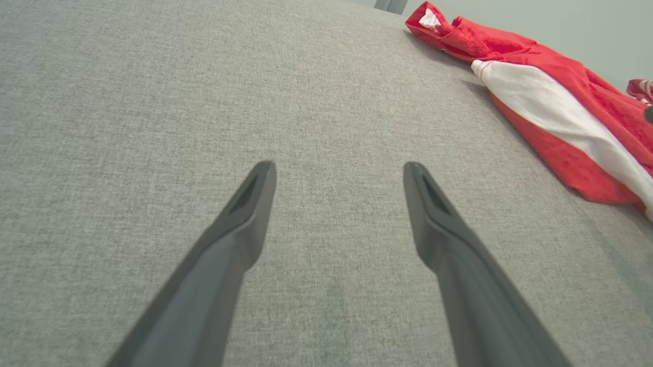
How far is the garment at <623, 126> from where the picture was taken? Approx. 10.0 inches
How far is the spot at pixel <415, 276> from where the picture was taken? Approx. 6.4 inches
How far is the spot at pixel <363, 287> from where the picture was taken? Approx. 6.0 inches
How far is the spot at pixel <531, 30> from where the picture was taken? Approx. 30.3 inches
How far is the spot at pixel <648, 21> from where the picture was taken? Approx. 30.9 inches
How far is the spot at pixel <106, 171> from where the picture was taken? Approx. 5.7 inches
